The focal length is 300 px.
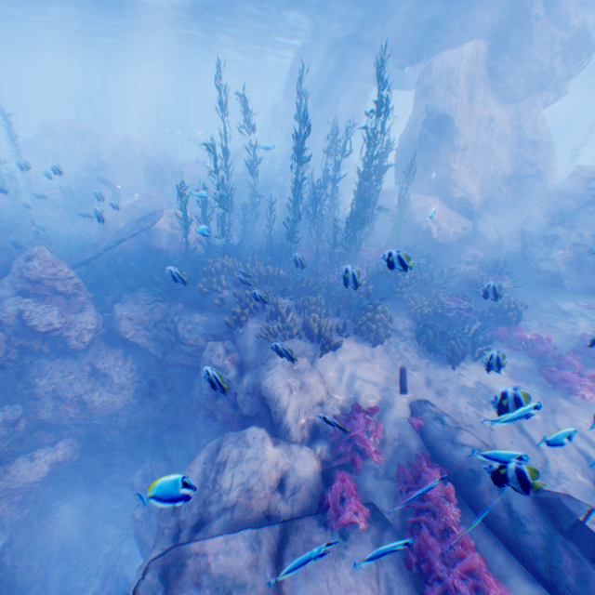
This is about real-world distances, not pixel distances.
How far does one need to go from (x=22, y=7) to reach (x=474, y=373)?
3774cm

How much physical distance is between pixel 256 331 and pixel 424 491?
25.7 ft

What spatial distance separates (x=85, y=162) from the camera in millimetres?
27438

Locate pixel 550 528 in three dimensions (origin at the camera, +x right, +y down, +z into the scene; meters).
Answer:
(4.29, 3.92, 5.04)

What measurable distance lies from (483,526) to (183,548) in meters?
5.46

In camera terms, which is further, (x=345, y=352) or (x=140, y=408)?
(x=140, y=408)

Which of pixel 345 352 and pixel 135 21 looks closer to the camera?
pixel 345 352

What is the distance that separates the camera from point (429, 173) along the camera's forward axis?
1644 cm

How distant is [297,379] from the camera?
7879 mm

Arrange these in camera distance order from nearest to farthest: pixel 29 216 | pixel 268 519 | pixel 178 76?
pixel 268 519 < pixel 29 216 < pixel 178 76

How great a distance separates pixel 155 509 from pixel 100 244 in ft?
36.6

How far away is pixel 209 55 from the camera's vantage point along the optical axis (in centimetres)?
3431

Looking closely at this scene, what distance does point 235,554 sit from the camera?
463 cm

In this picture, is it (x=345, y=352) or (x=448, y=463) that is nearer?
(x=448, y=463)

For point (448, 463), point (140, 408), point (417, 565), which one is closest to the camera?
point (417, 565)

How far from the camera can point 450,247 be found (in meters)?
16.4

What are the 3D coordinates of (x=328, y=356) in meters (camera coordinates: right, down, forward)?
(0.95, 1.80, 9.05)

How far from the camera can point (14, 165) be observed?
106 ft

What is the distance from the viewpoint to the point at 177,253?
1502 cm

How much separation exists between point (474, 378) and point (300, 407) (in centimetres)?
576

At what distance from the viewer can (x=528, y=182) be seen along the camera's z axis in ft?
56.6

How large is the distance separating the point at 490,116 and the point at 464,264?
892 centimetres

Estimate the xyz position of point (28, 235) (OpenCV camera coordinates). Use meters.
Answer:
(-15.89, -3.65, 17.56)
